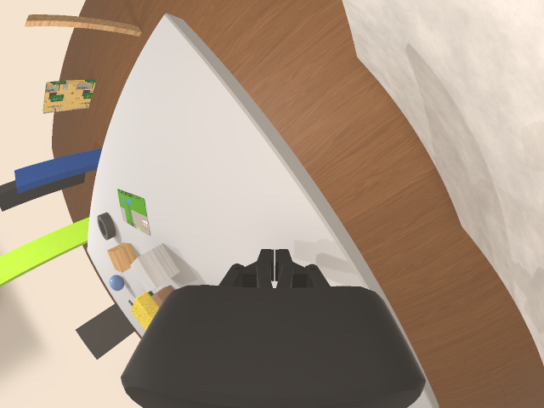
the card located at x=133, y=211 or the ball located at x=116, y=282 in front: The card
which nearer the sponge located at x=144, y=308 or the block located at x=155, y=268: The block
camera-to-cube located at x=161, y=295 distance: 254 mm
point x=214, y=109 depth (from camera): 156 mm
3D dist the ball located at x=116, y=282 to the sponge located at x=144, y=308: 144 mm
